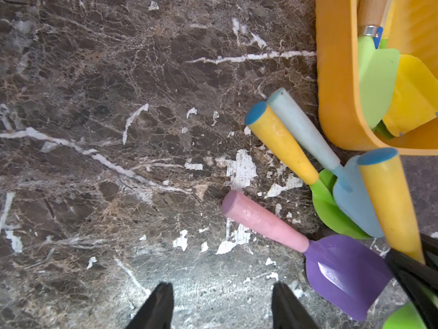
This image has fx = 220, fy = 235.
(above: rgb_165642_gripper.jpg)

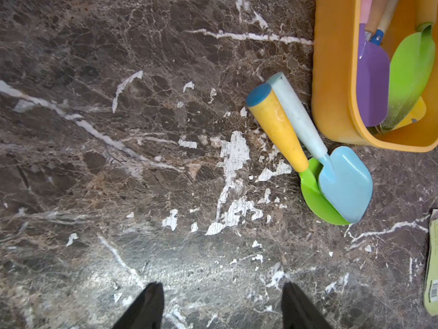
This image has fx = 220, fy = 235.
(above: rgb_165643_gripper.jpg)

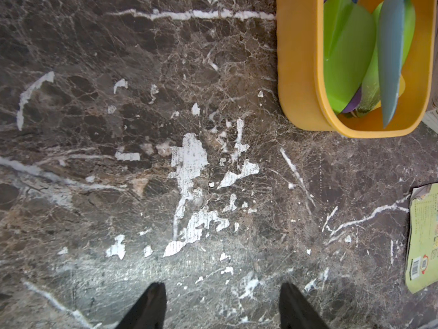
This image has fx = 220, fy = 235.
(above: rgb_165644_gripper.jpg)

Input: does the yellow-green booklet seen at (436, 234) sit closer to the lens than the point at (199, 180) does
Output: no
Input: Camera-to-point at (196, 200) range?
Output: From the viewpoint of this photo, the point at (196, 200) is 199 millimetres away.
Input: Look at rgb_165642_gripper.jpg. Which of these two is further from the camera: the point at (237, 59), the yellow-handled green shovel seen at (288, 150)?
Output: Measured from the camera, the farther of the point at (237, 59) and the yellow-handled green shovel seen at (288, 150) is the point at (237, 59).
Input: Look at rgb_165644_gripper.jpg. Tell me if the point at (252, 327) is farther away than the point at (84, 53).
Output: yes
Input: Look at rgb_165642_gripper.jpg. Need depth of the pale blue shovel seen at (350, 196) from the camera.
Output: Along the camera's viewing axis, the pale blue shovel seen at (350, 196) is 240 millimetres out.
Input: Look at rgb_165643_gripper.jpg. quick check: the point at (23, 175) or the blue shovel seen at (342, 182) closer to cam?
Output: Of the two, the point at (23, 175) and the blue shovel seen at (342, 182), the one nearest the camera is the point at (23, 175).
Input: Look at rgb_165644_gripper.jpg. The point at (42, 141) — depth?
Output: As far as I can tell, the point at (42, 141) is 152 millimetres from the camera.
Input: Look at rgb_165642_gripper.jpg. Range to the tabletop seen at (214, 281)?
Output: The tabletop seen at (214, 281) lies at roughly 216 millimetres from the camera.
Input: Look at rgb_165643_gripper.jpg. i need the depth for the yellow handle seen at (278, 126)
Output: The estimated depth of the yellow handle seen at (278, 126) from the camera is 197 millimetres.
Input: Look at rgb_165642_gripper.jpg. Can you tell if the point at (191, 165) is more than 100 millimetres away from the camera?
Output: yes
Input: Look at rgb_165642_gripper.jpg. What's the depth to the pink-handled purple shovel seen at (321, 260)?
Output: The camera is separated from the pink-handled purple shovel seen at (321, 260) by 233 millimetres.
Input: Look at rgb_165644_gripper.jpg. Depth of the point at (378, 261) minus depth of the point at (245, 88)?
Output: The camera's distance to the point at (378, 261) is greater than its distance to the point at (245, 88) by 111 millimetres.
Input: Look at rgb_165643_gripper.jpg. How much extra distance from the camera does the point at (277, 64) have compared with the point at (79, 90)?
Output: Depth-wise, the point at (277, 64) exceeds the point at (79, 90) by 67 millimetres.
